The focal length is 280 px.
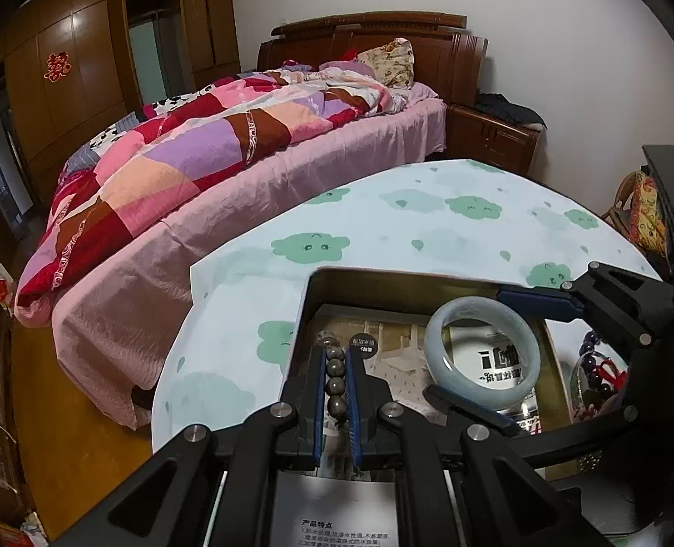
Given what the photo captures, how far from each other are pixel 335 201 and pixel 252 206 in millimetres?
466

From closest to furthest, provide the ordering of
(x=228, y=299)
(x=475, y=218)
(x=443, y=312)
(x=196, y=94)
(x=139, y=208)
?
(x=443, y=312)
(x=228, y=299)
(x=475, y=218)
(x=139, y=208)
(x=196, y=94)

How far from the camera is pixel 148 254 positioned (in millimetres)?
523

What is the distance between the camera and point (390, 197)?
0.29 metres

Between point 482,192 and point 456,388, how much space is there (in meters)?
0.27

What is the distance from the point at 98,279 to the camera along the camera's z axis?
0.45 metres

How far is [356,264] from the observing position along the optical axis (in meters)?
0.23

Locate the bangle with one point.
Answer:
(481,389)

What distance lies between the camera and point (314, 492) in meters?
0.11

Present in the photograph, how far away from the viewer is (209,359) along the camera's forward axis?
167 mm

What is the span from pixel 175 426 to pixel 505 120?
1690 mm

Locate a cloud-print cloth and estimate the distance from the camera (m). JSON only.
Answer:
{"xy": [420, 215], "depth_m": 0.271}

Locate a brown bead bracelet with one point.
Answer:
[335, 371]

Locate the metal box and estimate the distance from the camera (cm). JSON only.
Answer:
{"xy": [420, 279], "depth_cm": 16.4}

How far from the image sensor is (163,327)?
59.8 cm

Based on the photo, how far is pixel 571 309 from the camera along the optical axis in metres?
0.11

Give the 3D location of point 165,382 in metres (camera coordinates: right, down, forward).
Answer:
(-0.133, 0.083, 0.174)

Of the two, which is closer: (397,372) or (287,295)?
(397,372)

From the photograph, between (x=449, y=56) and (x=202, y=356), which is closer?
(x=202, y=356)

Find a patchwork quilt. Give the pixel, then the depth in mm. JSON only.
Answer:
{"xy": [202, 151], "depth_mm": 619}

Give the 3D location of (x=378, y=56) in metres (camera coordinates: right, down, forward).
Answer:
(0.254, -1.309, 1.292)

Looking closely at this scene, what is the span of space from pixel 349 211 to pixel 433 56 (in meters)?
1.62
